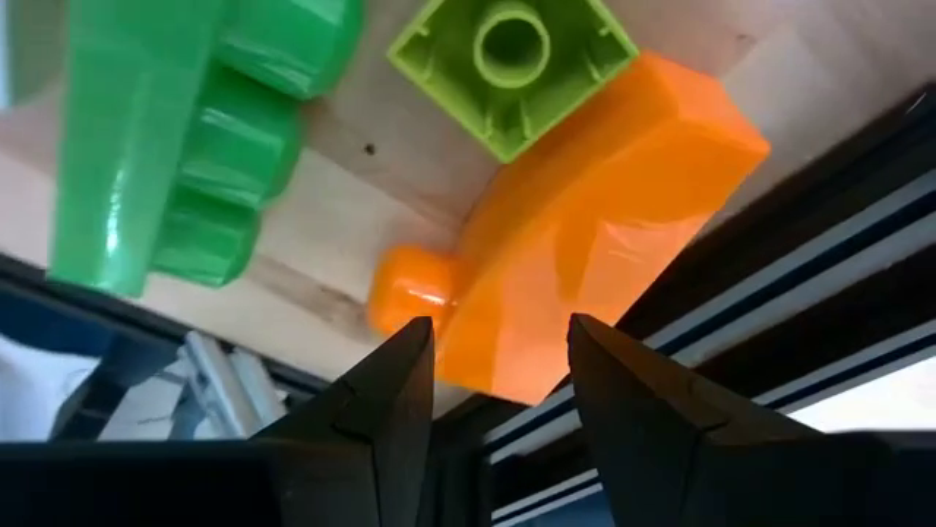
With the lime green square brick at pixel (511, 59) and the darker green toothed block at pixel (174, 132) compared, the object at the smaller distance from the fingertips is the lime green square brick.
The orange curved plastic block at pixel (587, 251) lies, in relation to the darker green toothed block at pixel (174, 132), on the right side of it in the image.
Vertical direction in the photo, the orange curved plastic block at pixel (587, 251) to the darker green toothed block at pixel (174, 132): up.
